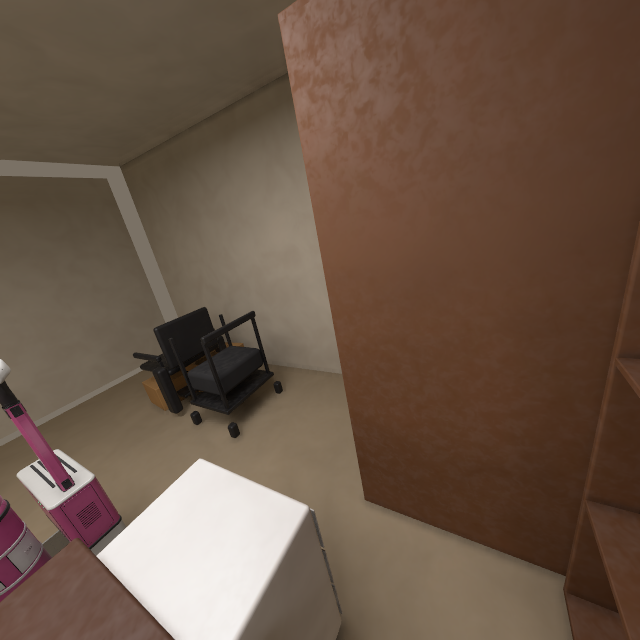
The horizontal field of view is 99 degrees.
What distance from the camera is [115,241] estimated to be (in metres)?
3.943

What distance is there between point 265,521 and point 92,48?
2.468 meters

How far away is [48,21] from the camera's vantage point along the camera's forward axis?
1274mm

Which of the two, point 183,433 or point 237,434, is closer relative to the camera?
point 237,434

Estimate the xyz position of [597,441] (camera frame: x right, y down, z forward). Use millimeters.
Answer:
(858, 376, 840)

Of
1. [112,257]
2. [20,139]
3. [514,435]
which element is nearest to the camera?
[514,435]

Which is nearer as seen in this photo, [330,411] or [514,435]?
[514,435]

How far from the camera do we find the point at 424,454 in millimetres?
1282

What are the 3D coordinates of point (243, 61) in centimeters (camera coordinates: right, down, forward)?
(-52.0, -175.8, 184.8)

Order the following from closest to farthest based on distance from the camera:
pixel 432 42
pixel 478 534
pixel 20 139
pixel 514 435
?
pixel 432 42 → pixel 514 435 → pixel 478 534 → pixel 20 139

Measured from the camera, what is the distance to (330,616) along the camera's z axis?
41.98 inches

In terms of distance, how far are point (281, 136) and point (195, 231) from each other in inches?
62.09

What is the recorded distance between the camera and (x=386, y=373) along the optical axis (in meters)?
1.209

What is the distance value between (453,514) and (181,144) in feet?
12.497

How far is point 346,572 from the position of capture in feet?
4.347

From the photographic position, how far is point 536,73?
2.169 feet

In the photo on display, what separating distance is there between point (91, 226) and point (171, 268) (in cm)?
119.8

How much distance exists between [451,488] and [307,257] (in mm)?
2084

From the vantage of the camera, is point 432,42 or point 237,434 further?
point 237,434

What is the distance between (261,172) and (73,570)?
2733mm

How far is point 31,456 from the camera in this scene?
103.84 inches

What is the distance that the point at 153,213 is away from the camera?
348.8cm

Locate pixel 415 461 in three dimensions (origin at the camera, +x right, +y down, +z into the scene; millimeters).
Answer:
(466, 690, 1326)
